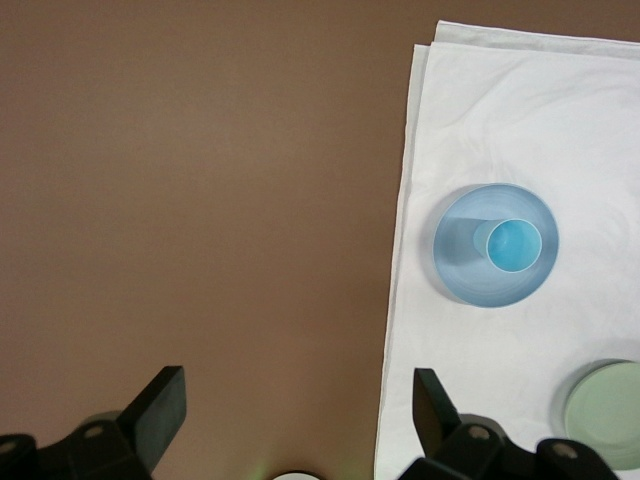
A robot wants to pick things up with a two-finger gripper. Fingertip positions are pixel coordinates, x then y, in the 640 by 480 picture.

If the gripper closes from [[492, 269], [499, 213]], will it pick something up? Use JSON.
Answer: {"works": true}

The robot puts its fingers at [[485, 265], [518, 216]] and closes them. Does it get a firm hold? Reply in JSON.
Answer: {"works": true}

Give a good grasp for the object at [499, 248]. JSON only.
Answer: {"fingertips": [[490, 269], [512, 213]]}

